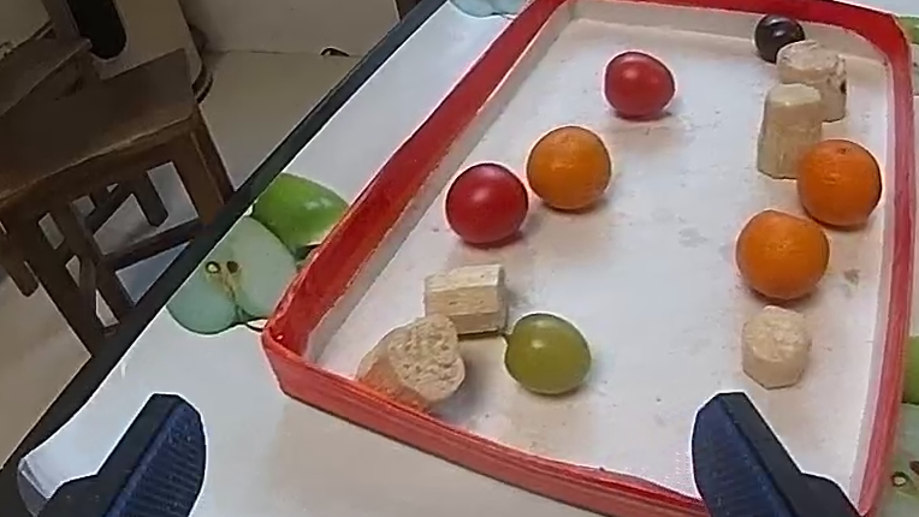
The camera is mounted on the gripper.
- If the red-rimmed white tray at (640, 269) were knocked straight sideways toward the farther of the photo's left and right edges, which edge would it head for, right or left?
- Left.
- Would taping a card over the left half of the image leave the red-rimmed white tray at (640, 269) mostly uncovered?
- Yes.
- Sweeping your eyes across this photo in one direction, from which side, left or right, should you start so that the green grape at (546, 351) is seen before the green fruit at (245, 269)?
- Right.
